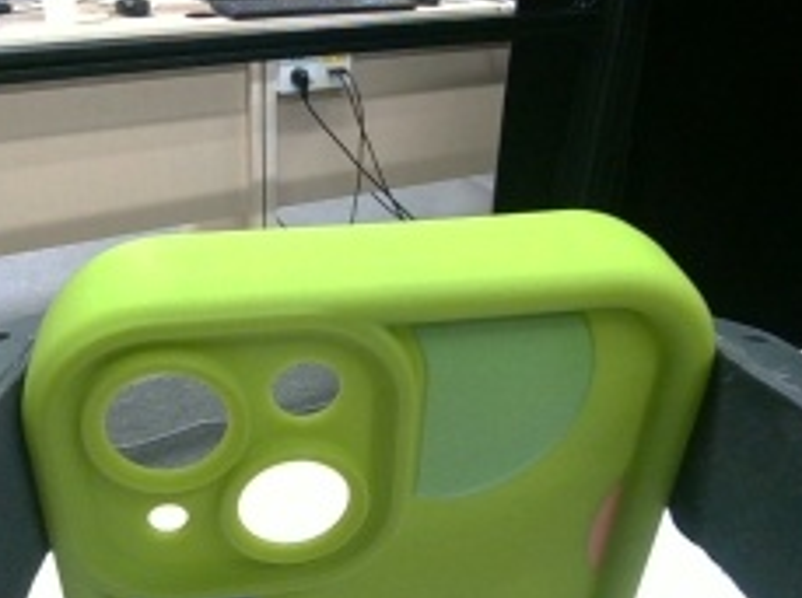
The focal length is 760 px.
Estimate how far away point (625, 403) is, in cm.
8.8
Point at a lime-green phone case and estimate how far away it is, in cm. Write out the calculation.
Location: (358, 414)
Edge pixels: (33, 465), (677, 465)
Span in pixels = 677 − 33 = 644 px
Real span ≈ 7.5 cm
Depth = focal length × real span ÷ span in pixels = 760 × 7.5 ÷ 644 = 8.9 cm
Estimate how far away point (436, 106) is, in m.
1.784
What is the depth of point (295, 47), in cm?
107.8
